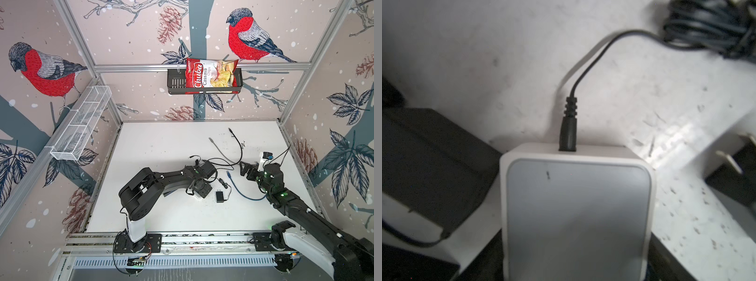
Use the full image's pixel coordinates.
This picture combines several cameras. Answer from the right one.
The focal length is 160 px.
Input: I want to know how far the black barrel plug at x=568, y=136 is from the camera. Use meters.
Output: 0.076
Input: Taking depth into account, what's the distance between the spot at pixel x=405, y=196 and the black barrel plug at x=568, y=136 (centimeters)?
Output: 7.2
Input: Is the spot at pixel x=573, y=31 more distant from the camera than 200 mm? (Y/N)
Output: N.
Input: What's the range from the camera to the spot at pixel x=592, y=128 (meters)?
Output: 0.081
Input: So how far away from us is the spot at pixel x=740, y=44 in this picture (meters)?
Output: 0.067
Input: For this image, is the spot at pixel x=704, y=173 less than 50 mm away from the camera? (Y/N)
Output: N.
